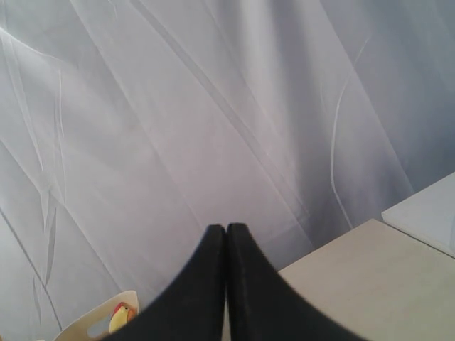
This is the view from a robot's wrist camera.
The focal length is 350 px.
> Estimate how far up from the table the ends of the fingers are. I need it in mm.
The tool tip's height over the table is 375 millimeters.
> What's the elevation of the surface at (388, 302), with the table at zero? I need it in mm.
Relative to the table, the height of the surface at (388, 302) is 0 millimeters.
